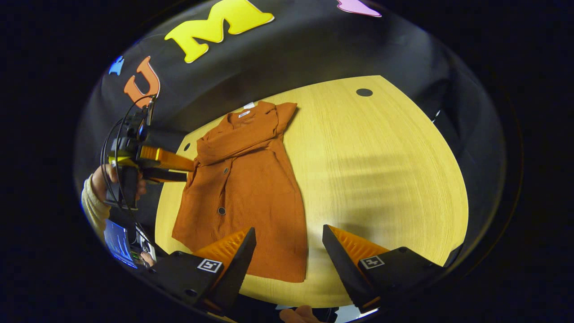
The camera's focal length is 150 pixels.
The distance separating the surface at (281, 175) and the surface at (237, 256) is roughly 23 centimetres.
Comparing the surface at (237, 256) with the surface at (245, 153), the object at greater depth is the surface at (245, 153).
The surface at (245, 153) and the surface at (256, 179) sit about 11 centimetres from each other.
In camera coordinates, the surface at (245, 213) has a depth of 29 centimetres.
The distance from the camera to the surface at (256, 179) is 33 centimetres.
